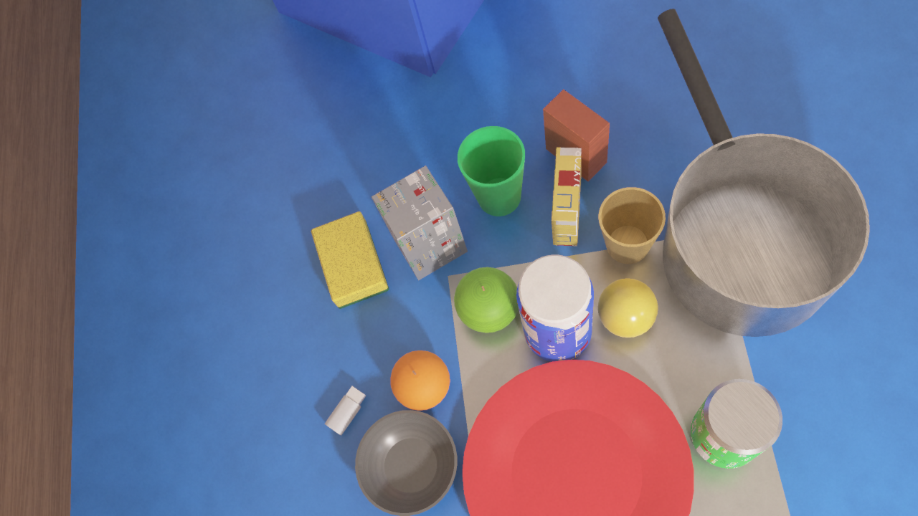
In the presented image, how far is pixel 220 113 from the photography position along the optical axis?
1148mm

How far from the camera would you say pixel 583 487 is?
2.951 feet

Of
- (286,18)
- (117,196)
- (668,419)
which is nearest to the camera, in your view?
(668,419)

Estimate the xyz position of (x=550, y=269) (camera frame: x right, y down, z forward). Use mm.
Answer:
(92, 11, 837)

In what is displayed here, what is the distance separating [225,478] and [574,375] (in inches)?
16.56

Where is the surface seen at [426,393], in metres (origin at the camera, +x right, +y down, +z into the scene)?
(-0.036, 0.148, 0.909)

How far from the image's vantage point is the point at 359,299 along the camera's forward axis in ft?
3.324

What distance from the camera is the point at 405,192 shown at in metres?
0.917

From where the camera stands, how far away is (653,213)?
3.107 feet

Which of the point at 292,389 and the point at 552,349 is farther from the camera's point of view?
the point at 292,389

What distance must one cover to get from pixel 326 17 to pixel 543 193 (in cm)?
39.0

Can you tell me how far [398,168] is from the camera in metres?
1.079

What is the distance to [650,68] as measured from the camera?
108.4 centimetres

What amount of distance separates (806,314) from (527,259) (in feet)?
1.047

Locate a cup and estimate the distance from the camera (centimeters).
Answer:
(493, 165), 102.5 centimeters

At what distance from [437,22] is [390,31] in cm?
6.2

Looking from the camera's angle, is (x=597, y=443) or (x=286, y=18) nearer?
(x=597, y=443)

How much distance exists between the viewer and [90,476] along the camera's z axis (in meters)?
0.983

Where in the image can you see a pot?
(756, 221)
